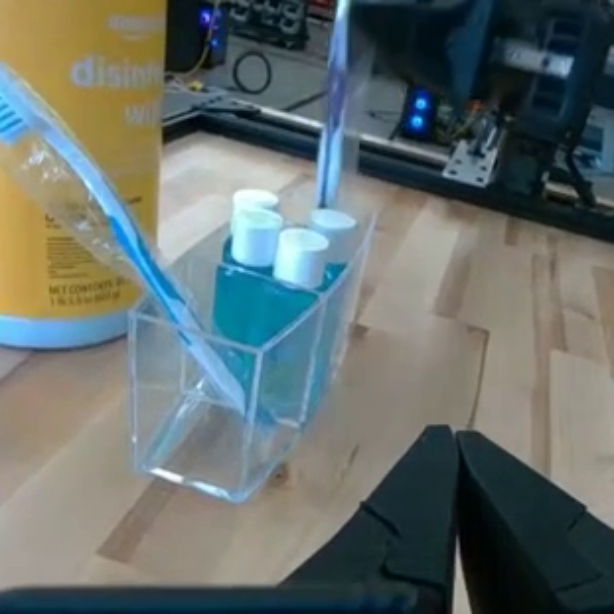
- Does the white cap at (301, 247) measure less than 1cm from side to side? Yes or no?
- No
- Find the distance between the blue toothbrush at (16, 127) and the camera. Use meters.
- 0.211m
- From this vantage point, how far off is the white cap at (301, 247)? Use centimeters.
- 28.1cm
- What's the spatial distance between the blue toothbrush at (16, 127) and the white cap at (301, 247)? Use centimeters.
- 11.4cm
